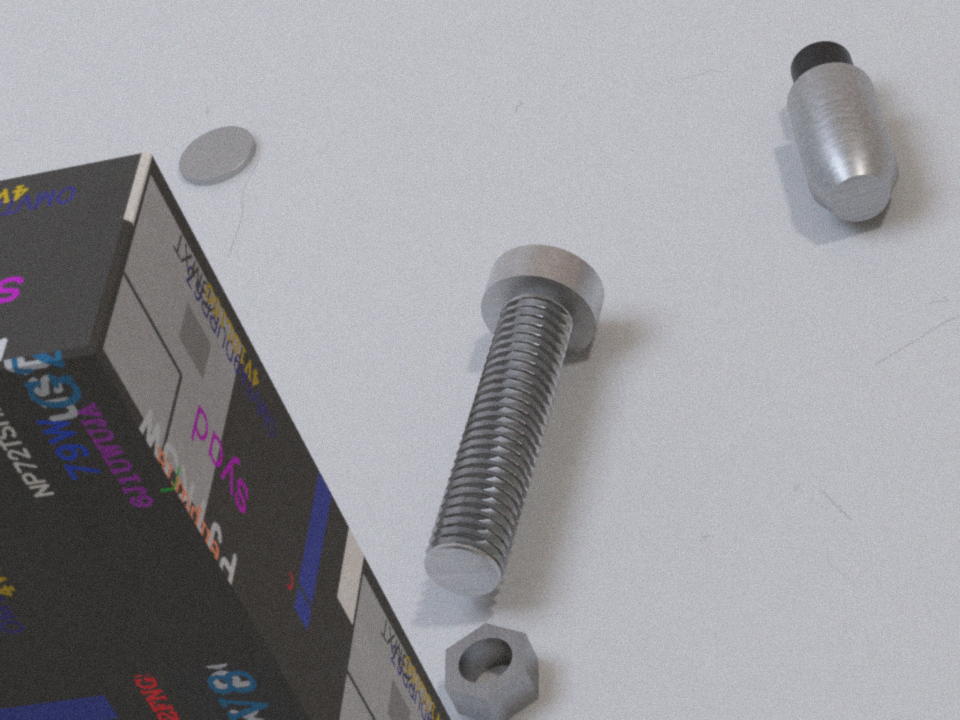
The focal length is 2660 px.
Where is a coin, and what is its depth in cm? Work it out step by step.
Pixel: (217, 155)
Edge pixels: (181, 173), (252, 138)
Size in pixels = sqrt((252 - 181)^2 + (173 - 138)^2) = 79 px
Physical size ≈ 1.9 cm
Distance from the camera = focal length * physical size / size in pixels = 2660 * 1.9 / 79 = 64.0 cm
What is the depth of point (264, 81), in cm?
67.4
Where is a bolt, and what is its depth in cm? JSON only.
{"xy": [510, 409], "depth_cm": 53.2}
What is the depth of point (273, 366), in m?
0.594
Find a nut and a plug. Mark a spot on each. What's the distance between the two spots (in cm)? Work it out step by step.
Nut: pixel (487, 656), depth ≈ 50.9 cm
Plug: pixel (840, 133), depth ≈ 55.9 cm
Offset in the image plane ≈ 12.8 cm
Depth offset = 55.9 - 50.9 = 5.0 cm
Total distance = sqrt(offset in the image plane^2 + depth offset^2) = sqrt(12.8^2 + 5.0^2) = 13.7 cm
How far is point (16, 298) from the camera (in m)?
0.338
